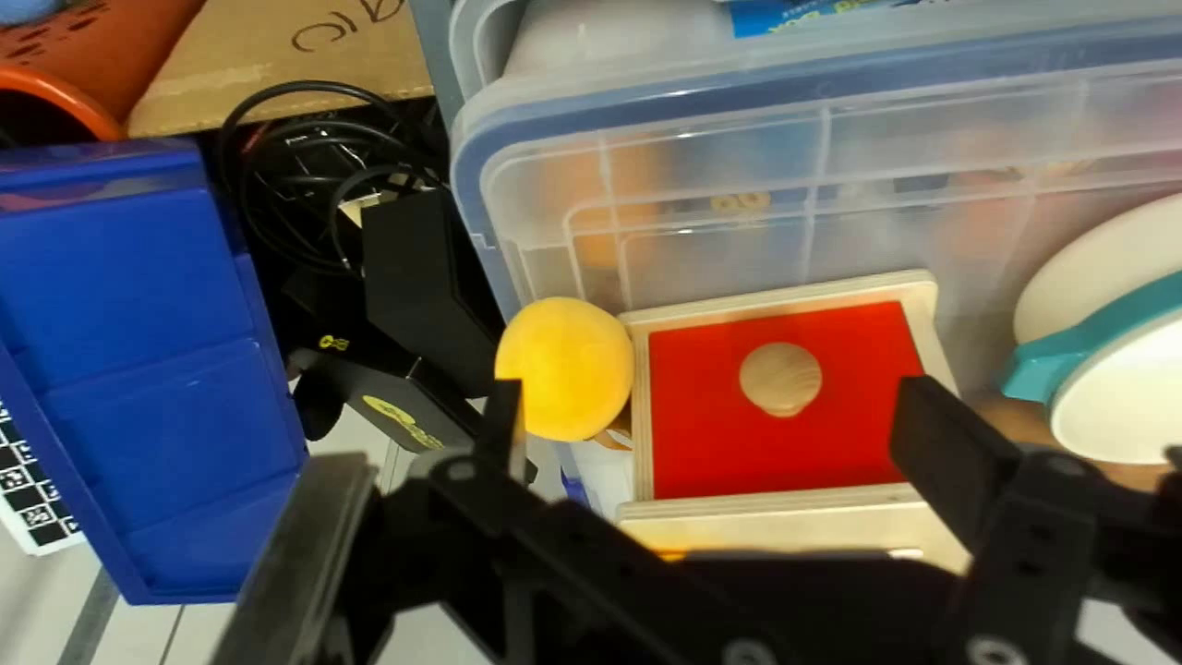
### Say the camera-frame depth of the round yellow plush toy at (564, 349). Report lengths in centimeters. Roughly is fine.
29 cm

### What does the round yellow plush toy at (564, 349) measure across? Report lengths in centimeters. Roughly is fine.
6 cm

